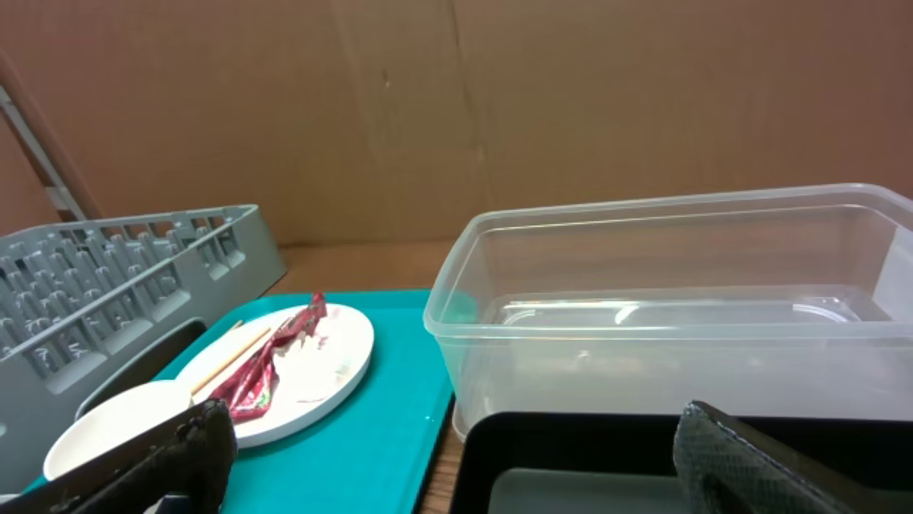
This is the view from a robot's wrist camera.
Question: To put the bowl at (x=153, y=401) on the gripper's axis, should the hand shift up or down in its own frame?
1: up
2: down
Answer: 2: down

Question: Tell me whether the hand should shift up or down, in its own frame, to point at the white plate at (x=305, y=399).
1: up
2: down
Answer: 2: down

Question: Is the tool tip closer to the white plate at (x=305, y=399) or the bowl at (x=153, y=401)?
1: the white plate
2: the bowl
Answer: 2: the bowl

